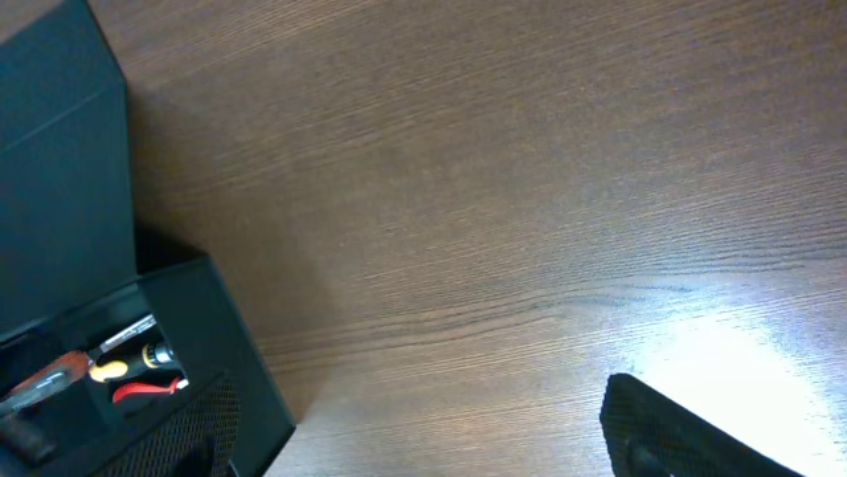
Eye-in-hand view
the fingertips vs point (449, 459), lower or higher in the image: Higher.
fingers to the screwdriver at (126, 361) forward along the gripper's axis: 23.8 cm.
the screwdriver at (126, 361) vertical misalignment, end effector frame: Down by 19.7 cm.
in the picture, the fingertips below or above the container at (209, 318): Below.
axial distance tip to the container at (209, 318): 22.4 cm.
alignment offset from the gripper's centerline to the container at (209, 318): Left by 17.7 cm / down by 13.9 cm.
